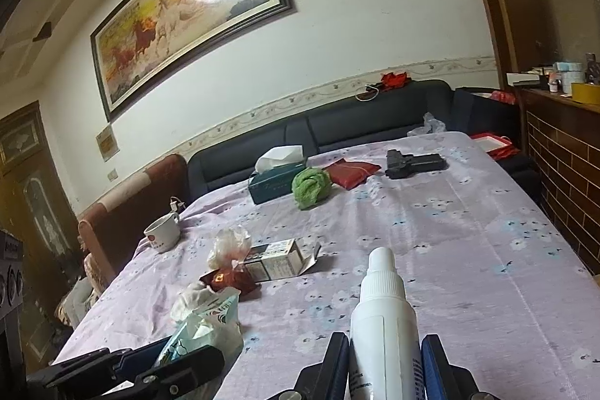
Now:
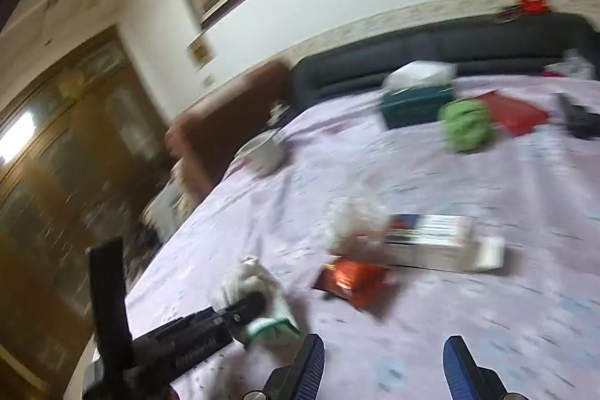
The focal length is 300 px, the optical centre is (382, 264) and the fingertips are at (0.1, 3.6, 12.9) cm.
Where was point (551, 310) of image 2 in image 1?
[357, 280]
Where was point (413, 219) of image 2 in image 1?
[264, 247]
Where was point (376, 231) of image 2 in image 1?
[238, 258]
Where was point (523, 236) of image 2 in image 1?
[339, 247]
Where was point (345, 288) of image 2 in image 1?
[218, 295]
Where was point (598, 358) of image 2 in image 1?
[393, 298]
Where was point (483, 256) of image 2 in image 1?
[308, 261]
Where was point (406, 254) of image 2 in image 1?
[260, 271]
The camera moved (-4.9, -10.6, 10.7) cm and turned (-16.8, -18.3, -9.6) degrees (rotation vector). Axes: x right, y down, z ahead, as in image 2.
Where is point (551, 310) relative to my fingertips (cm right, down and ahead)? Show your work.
Same point in image 1: (357, 280)
Lens distortion: large, but it mostly cancels out here
Corrected for the turn = (357, 280) rotated by (16.8, 18.3, 9.6) degrees = (460, 193)
Parallax in y = 193 - 310 = -117 px
Pixels from centre = 193 - 264 = -71 px
Depth = (focal length * move down - pixels from centre * move ahead) / parallax = (300 * (-10.6) - (-71) * 10.7) / (-117) = (-3180 - (-759.7)) / (-117) = -2420.3 / (-117) = 20.7 cm
Right of the camera ≈ 13.4 cm
Down from the camera ≈ 3.6 cm
From the fingertips = (right, down, depth) - fingertips = (13.4, 3.6, 20.7) - (0.1, 3.6, 12.9) = (13.3, 0.0, 7.8) cm
Between the fingers? no
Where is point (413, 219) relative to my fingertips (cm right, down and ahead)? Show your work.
Same point in image 1: (264, 247)
Lens distortion: small
Corrected for the turn = (264, 247) rotated by (16.8, 18.3, 9.6) degrees = (373, 147)
Parallax in y = 147 - 219 = -72 px
Pixels from centre = 147 - 264 = -117 px
Depth = (focal length * move down - pixels from centre * move ahead) / parallax = (300 * (-10.6) - (-117) * 10.7) / (-72) = (-3180 - (-1251.9)) / (-72) = -1928.1 / (-72) = 26.8 cm
Right of the camera = (x - centre x) * depth / focal length = (413 - 382) * 26.8 / 300 = 2.8 cm
Down from the camera = (y - centre y) * depth / focal length = (219 - 264) * 26.8 / 300 = -4.0 cm
From the fingertips = (right, down, depth) - fingertips = (2.8, -4.0, 26.8) - (0.1, 3.6, 12.9) = (2.7, -7.6, 13.9) cm
Between the fingers? no
